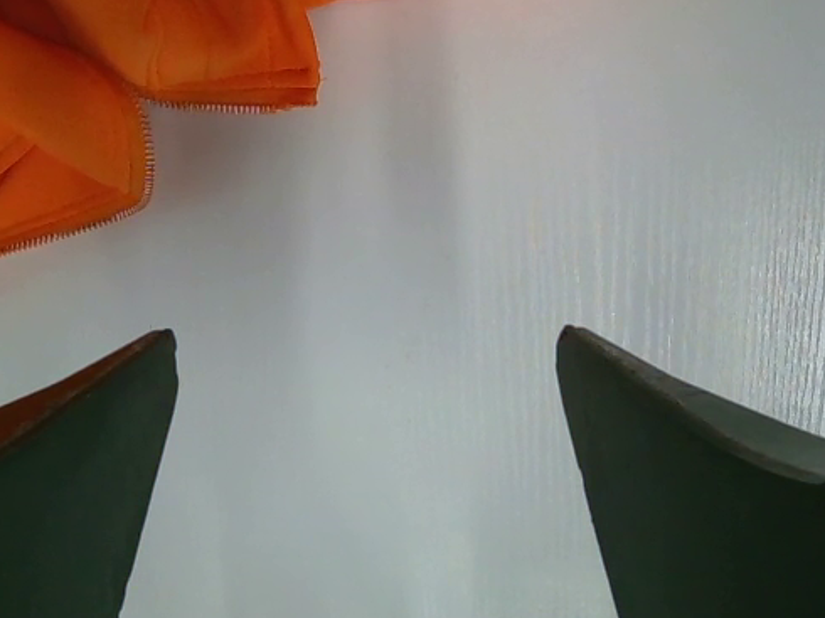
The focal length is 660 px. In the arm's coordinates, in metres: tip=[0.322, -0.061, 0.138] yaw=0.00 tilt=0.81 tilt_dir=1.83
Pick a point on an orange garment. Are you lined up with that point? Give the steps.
Orange garment: pixel (17, 0)
Where the gripper would land if lowered vertically: (449, 280)
Error right in the image ≈ -0.132 m
Error up in the image ≈ 0.100 m
Image right, in the arm's axes = (cos(yaw), sin(yaw)) = (cos(0.00), sin(0.00)) = (1.000, 0.000)
Image up, in the arm's axes = (-sin(yaw), cos(yaw)) = (0.000, 1.000)
Move = error right × image right + error up × image up = -0.132 × (1.000, 0.000) + 0.100 × (0.000, 1.000) = (-0.132, 0.100) m
New position = tip + move = (0.322, -0.061) + (-0.132, 0.100) = (0.190, 0.039) m
Distance to move = √((-0.132)² + 0.100²) = 0.166 m
Lined up (within 0.02 m)? 0.166 ≥ 0.02, so no
